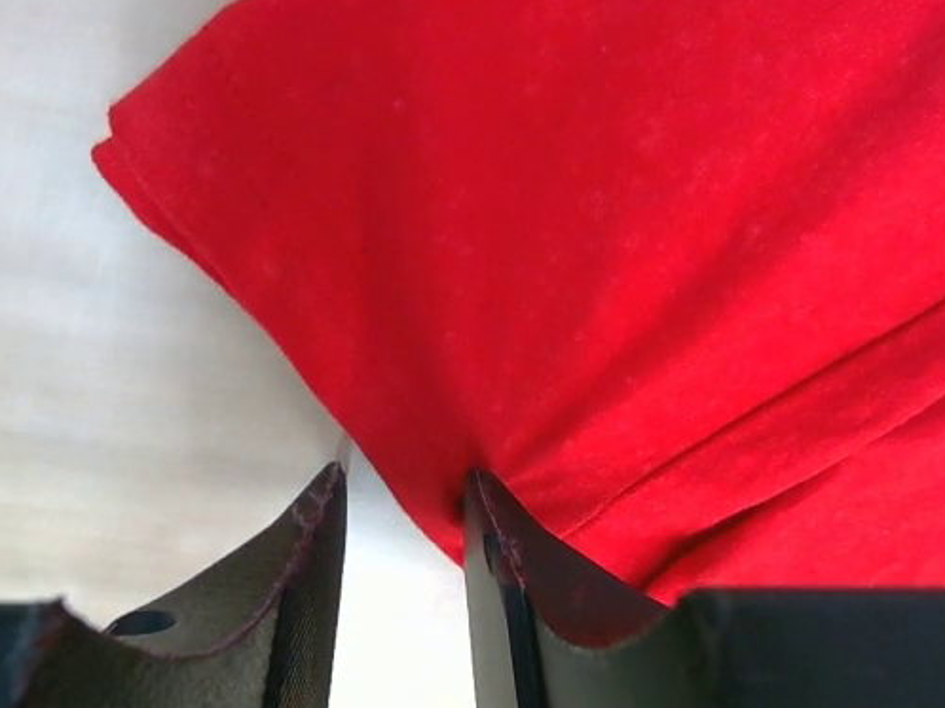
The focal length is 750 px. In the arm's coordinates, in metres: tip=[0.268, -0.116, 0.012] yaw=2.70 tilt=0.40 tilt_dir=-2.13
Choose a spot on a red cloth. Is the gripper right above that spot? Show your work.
Red cloth: pixel (644, 228)
Where the gripper would land: (408, 486)
Error right in the image: about 0.041 m
Error up in the image: about 0.052 m
Image right, in the arm's axes = (cos(yaw), sin(yaw)) = (cos(2.70), sin(2.70)) = (-0.904, 0.427)
Image up, in the arm's axes = (-sin(yaw), cos(yaw)) = (-0.427, -0.904)
Move = error right * image right + error up * image up = 0.041 * (-0.904, 0.427) + 0.052 * (-0.427, -0.904) = (-0.059, -0.030) m
Goal = tip + move = (0.268, -0.116) + (-0.059, -0.030) = (0.209, -0.146) m
Length of the move = sqrt((-0.059)^2 + (-0.030)^2) = 0.066 m
Lined up (within 0.02 m)? 0.066 >= 0.02, so no
